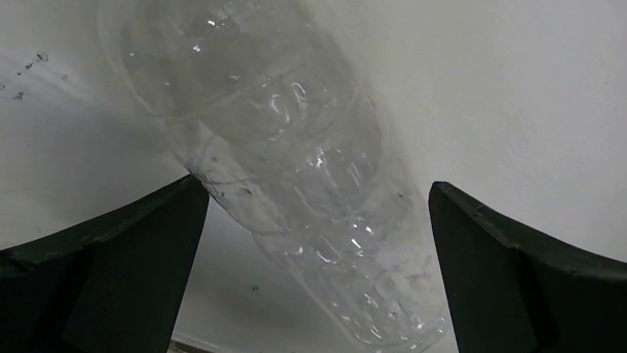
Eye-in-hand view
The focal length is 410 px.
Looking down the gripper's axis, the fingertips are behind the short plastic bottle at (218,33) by 1.2 inches.
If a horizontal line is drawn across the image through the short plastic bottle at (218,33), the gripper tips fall below it.
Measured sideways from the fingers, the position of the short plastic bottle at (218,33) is 1.3 inches to the left.
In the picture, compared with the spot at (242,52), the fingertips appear lower.
